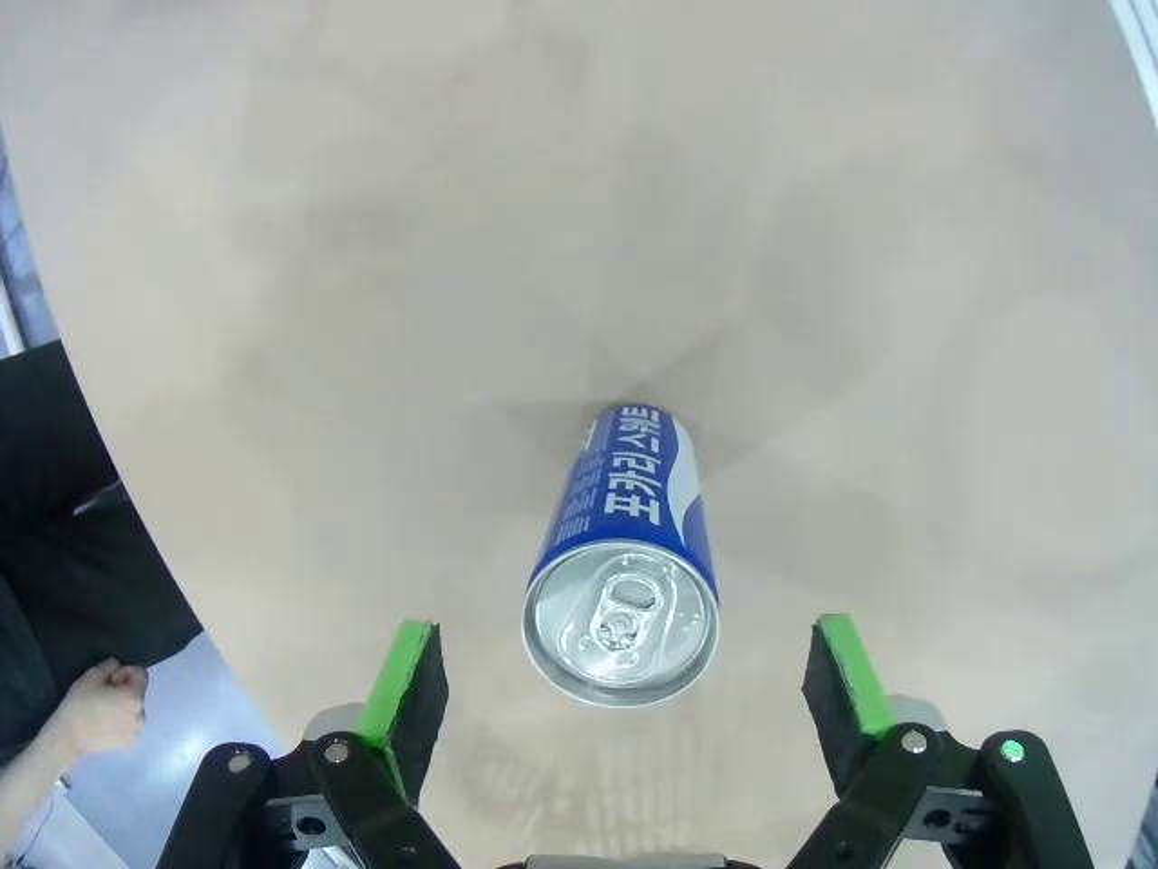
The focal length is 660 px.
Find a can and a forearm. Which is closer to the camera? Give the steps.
Can: at (621, 605), depth ≈ 16.2 cm
Forearm: at (49, 752), depth ≈ 43.8 cm
Compare the depths: 16.2 < 43.8
Closer to the camera: can
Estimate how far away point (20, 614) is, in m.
0.44
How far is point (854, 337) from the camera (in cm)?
25.9
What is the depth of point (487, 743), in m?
0.35
